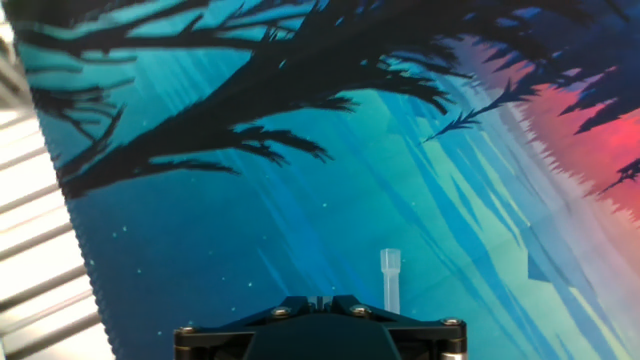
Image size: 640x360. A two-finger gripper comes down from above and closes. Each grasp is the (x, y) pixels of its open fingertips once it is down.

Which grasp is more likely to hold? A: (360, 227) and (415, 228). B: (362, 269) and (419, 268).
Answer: B

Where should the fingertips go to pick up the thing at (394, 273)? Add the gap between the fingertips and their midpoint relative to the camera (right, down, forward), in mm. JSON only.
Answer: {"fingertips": [[367, 265], [413, 265]], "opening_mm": 35, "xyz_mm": [50, 60, 343]}

